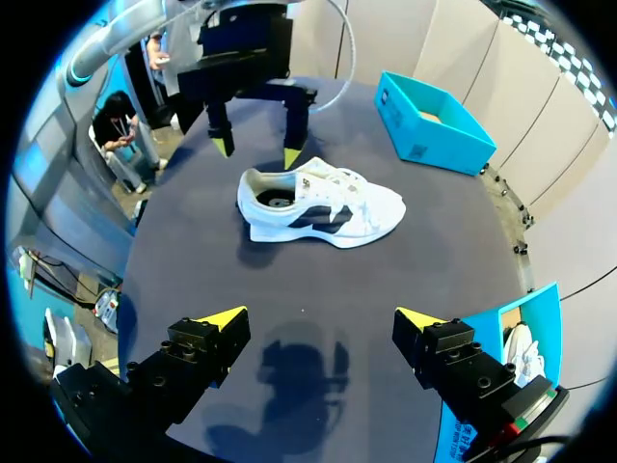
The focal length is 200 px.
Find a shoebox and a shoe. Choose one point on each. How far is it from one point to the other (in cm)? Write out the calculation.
Shoebox: at (431, 127), depth ≈ 37.8 cm
Shoe: at (322, 202), depth ≈ 28.1 cm
Difference in the image plane ≈ 33.1 cm
Depth difference = 37.8 − 28.1 = 9.7 cm
Straight-line distance = √(difference in the image plane² + depth difference²) = √(33.1² + 9.7²) = 34.5 cm
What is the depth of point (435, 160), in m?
0.47
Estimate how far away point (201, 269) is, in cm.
31.0
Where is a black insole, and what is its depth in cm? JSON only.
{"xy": [273, 198], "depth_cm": 33.3}
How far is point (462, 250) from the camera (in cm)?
37.6
